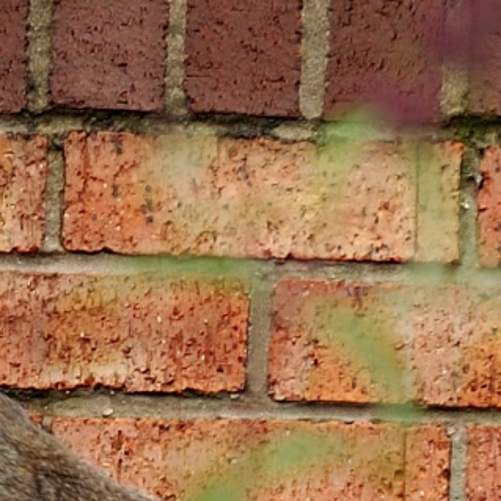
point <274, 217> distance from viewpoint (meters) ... 1.25
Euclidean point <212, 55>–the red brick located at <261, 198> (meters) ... 0.08
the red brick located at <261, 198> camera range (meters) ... 1.25
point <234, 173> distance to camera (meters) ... 1.25
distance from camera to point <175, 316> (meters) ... 1.25
